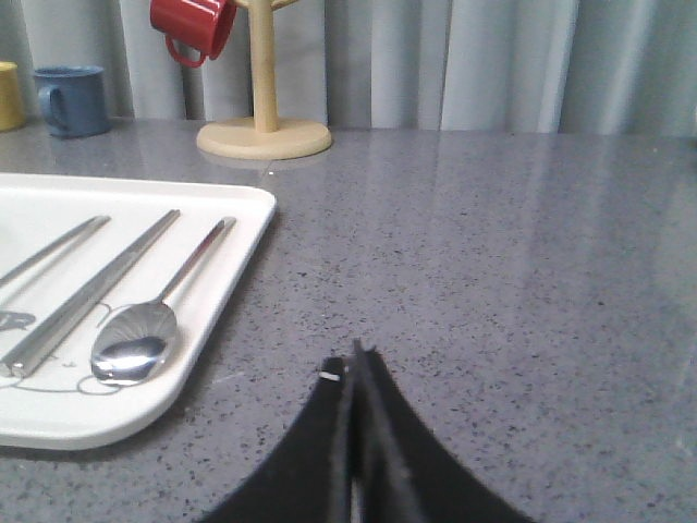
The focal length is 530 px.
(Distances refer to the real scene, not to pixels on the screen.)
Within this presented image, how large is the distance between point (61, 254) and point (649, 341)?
1.132 ft

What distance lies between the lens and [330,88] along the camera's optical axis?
66.5 cm

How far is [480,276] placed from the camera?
0.33 m

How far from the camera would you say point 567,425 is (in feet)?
0.72

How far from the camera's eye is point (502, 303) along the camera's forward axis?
30.2cm

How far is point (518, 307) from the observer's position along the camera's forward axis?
298 millimetres

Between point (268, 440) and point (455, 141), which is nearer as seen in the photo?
point (268, 440)

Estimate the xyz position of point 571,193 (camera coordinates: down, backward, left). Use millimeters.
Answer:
(-48, -470, -197)

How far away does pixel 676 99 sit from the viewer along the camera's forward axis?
2.113ft

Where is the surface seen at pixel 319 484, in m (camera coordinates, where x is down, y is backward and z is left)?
(0.030, -0.069, 0.003)

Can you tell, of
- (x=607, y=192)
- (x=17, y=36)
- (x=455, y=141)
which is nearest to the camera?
(x=607, y=192)

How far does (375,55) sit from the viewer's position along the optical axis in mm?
639

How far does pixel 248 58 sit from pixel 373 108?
16.5 cm

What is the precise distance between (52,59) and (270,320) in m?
0.58

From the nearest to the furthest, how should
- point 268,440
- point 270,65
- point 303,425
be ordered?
point 303,425, point 268,440, point 270,65

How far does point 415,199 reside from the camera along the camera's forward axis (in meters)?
0.45

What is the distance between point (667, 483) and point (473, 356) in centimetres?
9.0

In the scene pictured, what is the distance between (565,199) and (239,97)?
424mm

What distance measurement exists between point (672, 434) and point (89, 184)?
1.393 ft

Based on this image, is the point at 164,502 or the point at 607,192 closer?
the point at 164,502

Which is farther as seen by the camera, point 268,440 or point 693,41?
point 693,41

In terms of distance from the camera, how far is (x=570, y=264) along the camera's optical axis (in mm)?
347

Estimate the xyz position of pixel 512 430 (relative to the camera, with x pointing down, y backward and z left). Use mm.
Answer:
(73, -216, -67)
